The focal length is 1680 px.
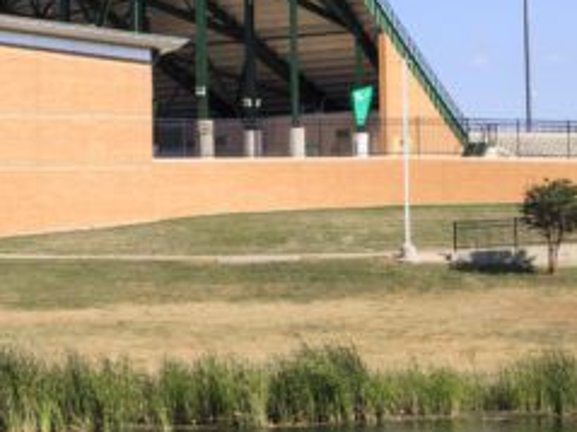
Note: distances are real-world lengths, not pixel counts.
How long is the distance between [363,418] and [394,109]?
158 feet

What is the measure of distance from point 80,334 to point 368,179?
3048cm

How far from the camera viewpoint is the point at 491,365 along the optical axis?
39062 millimetres

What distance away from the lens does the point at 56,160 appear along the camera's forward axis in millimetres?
61659

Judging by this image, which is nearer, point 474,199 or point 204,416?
point 204,416

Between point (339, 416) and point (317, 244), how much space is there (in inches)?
1022

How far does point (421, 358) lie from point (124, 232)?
23519 millimetres

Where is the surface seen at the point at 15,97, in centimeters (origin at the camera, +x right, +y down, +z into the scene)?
(-983, -430, 6009)

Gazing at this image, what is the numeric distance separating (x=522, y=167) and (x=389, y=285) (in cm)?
2397

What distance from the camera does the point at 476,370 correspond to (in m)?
38.0

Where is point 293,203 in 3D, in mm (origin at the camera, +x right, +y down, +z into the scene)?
(170, -494, 69296)

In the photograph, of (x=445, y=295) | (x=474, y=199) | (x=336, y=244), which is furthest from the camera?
(x=474, y=199)

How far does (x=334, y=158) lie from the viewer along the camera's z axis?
7062 cm

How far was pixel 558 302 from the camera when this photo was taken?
48.2 m

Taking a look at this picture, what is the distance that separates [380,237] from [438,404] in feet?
88.7

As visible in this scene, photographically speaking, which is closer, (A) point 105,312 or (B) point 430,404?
(B) point 430,404

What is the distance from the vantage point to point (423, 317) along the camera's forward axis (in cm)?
4604

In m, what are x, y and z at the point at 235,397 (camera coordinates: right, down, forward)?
(-1.03, 3.51, 32.59)

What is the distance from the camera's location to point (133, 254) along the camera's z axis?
186ft

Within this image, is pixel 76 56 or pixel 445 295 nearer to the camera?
pixel 445 295

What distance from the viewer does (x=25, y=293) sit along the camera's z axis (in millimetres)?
48079

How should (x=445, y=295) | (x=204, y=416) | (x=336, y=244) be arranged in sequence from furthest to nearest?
(x=336, y=244) > (x=445, y=295) > (x=204, y=416)

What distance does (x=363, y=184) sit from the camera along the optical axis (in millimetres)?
70899
